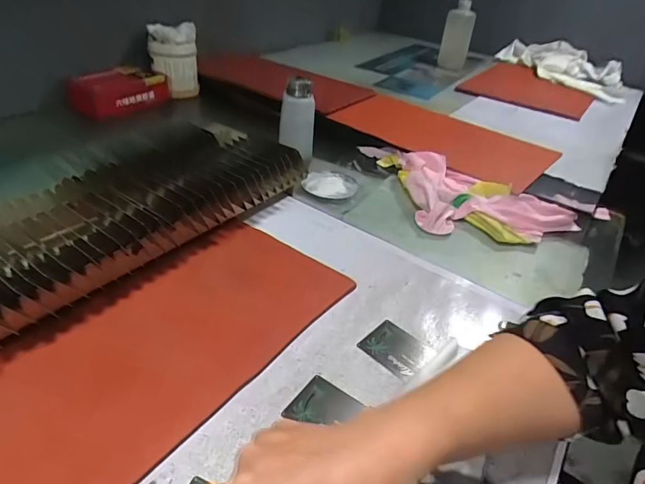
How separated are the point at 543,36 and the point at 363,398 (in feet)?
4.188

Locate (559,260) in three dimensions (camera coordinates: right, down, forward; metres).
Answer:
(0.305, 0.024, 0.555)

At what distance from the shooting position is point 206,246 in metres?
0.486

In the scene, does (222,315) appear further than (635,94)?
No

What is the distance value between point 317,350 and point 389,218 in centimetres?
25.5

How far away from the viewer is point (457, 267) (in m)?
0.521

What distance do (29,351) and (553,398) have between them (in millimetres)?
393

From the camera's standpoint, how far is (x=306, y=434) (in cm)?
25.9

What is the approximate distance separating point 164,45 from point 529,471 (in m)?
0.938

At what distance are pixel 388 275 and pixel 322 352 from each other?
0.446 ft

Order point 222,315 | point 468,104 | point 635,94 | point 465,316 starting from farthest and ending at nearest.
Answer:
point 635,94, point 468,104, point 465,316, point 222,315

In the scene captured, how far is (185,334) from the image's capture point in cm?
38.2

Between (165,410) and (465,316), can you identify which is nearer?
(165,410)

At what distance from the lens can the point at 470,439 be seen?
256mm

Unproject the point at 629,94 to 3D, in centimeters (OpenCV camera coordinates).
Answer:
(75.5, -36.1, 106.1)

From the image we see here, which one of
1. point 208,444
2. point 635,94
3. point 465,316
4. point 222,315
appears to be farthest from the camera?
point 635,94

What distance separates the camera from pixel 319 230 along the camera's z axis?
1.826 feet

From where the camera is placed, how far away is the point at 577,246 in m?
0.585

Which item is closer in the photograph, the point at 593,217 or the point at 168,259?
the point at 168,259

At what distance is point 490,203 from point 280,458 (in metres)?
0.477

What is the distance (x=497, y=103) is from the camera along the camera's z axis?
95.3 cm

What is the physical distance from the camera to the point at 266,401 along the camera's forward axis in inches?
13.44

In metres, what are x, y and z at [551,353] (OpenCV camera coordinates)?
(0.151, 0.074, 0.285)
